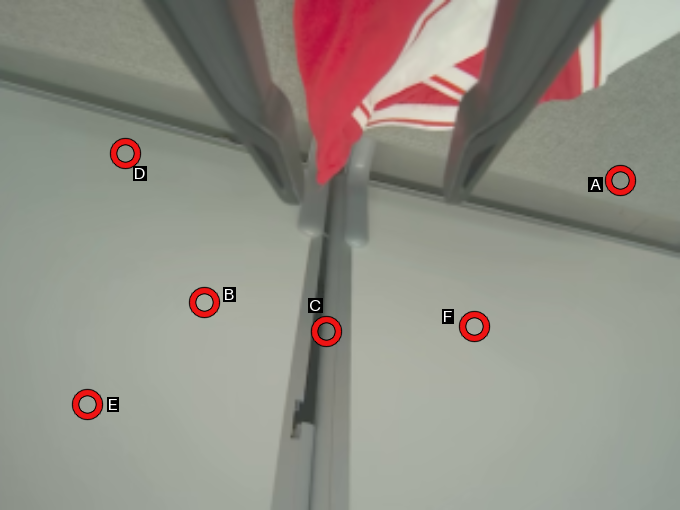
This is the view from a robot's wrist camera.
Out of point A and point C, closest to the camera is point A.
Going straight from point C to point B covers 0.145 m.
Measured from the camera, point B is 0.422 m away.
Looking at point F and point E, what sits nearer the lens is point E.
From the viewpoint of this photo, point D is 0.528 m away.
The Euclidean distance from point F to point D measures 0.568 m.
